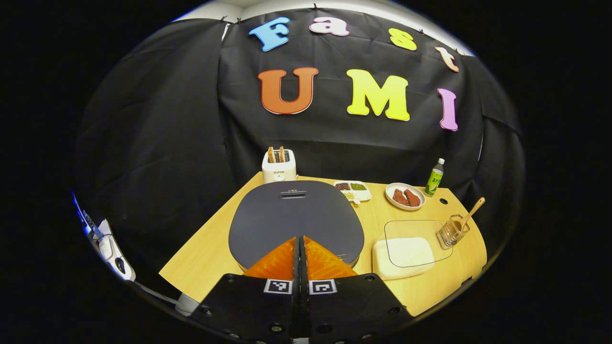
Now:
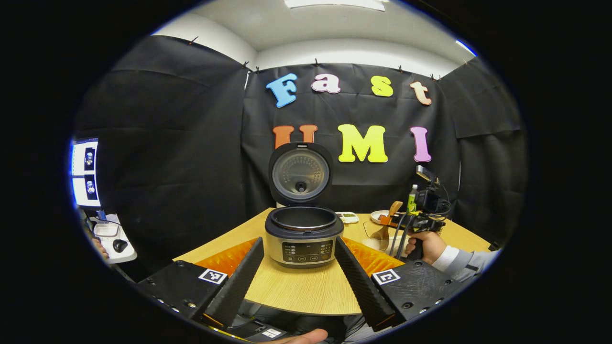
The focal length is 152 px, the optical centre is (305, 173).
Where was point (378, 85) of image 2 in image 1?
[399, 37]
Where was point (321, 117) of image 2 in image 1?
[323, 60]
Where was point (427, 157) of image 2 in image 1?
[454, 126]
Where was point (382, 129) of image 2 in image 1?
[405, 81]
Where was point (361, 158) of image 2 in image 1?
[377, 112]
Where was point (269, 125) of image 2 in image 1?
[253, 72]
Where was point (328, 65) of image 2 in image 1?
[331, 9]
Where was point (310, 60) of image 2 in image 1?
[306, 5]
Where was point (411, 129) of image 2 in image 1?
[439, 90]
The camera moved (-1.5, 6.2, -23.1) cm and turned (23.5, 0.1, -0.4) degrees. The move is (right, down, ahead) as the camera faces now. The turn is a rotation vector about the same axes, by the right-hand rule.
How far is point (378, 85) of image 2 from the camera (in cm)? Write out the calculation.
Same point in image 1: (399, 37)
Lens distortion: too large to triangulate
Depth by eye ≈ 96.1 cm
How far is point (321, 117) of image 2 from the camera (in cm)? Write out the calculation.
Same point in image 1: (323, 60)
Lens distortion: too large to triangulate
Depth by eye ≈ 104.9 cm
